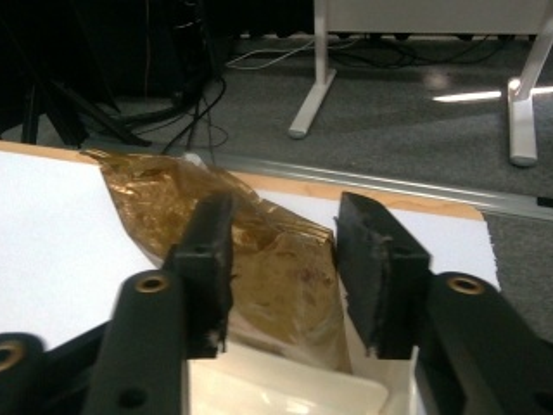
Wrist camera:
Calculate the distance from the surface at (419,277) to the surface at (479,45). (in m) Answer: 2.12 meters
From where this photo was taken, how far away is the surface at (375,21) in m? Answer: 1.45 meters
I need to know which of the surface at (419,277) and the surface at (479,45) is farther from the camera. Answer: the surface at (479,45)
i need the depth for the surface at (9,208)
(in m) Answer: 0.39 meters
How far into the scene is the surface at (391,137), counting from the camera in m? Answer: 1.43 meters
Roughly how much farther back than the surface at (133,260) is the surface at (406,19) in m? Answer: 1.08 meters
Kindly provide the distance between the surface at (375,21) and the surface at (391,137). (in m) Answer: 0.45 meters
